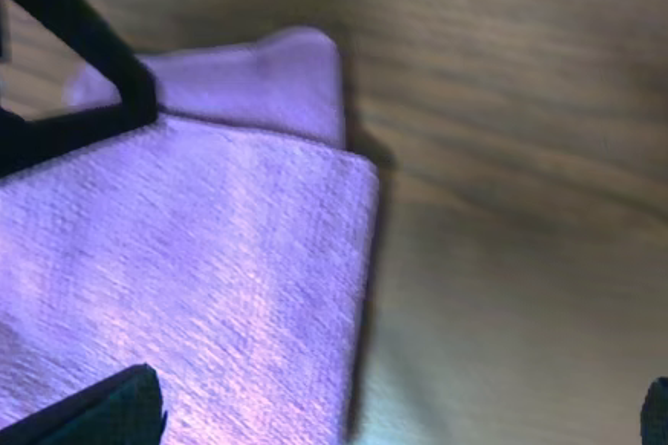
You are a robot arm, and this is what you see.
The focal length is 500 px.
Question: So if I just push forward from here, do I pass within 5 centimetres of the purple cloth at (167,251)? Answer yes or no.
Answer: No

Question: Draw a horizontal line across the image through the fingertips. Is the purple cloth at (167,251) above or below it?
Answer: Above

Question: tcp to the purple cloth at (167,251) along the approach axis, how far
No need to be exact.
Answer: 4 inches

